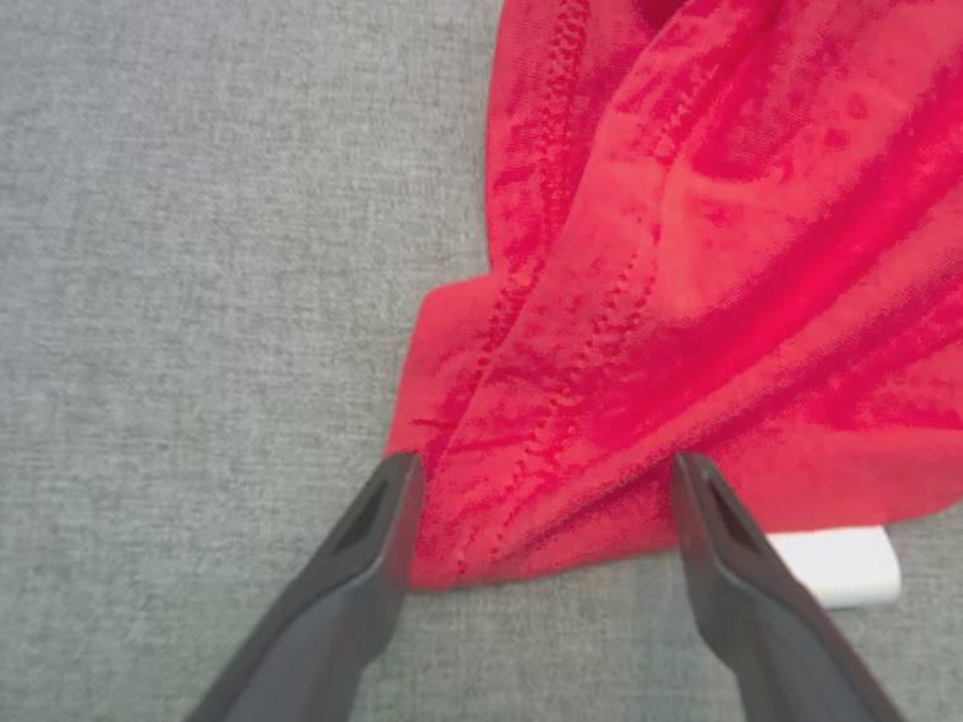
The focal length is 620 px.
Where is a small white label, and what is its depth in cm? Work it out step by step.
Location: (841, 567)
Endpoints: (831, 528), (839, 609)
Size in the image = √((839 - 831)² + (609 - 528)²) = 81 px
Real size ≈ 1.4 cm
Distance = focal length · real size / size in the image = 620 · 1.4 / 81 = 10.7 cm
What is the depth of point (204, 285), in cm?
10.5
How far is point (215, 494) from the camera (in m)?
0.10
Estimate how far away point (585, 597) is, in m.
0.10
